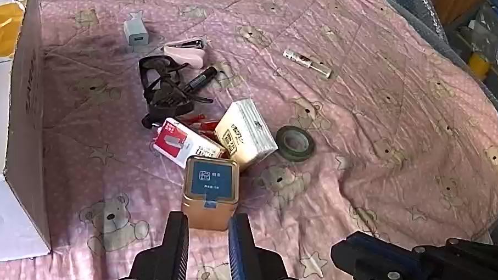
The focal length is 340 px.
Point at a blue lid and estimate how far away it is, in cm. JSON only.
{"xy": [210, 191], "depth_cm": 28.0}
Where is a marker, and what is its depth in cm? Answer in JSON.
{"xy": [202, 79], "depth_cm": 43.5}
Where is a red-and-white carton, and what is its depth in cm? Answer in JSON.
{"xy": [177, 142], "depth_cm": 34.5}
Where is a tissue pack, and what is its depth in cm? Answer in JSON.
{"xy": [247, 136], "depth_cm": 29.9}
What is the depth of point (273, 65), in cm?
50.1
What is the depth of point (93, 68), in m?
0.437
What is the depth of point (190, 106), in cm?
35.4
